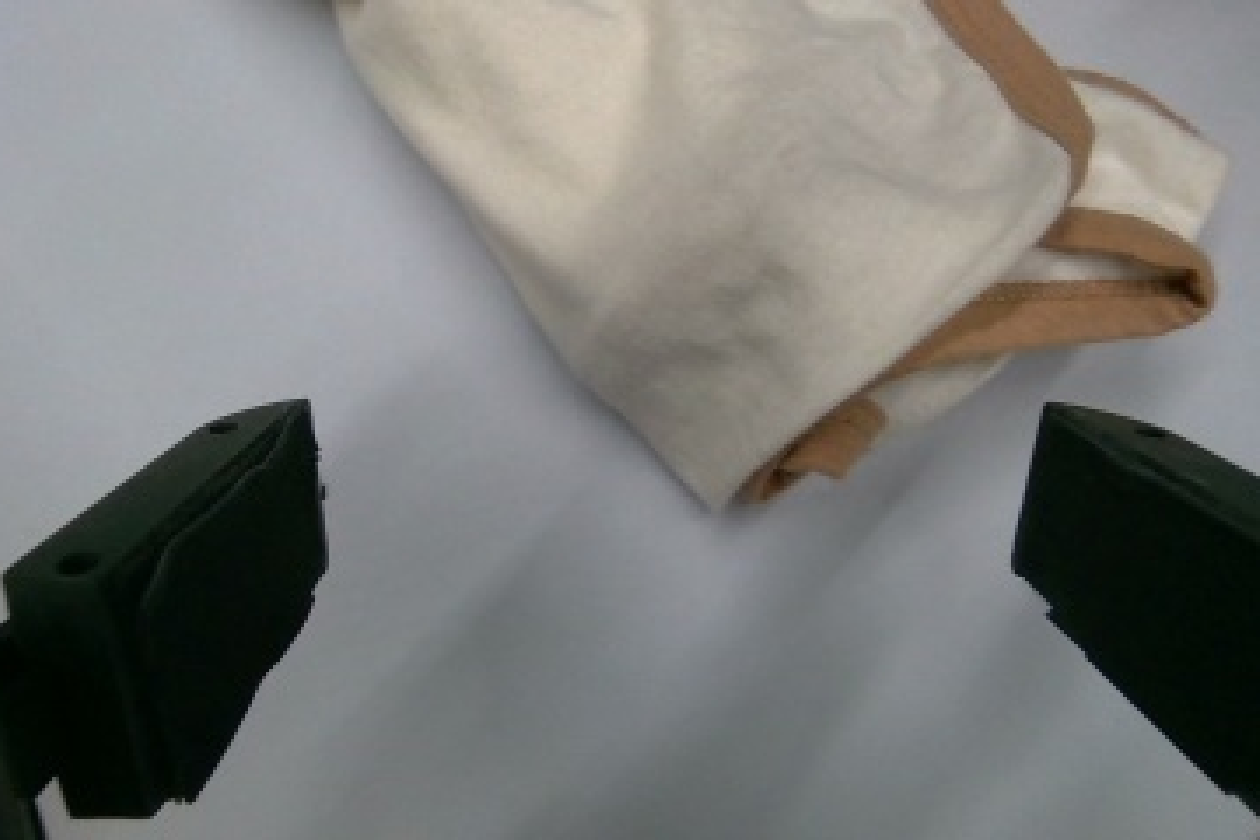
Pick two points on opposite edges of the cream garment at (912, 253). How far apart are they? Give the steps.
Actual size ≈ 11.3 cm
Endpoints: (495, 253), (1195, 253)
Apparent size = 1195 − 495 = 700 px
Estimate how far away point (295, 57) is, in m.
0.165
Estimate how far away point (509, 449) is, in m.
0.132
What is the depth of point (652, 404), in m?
0.123
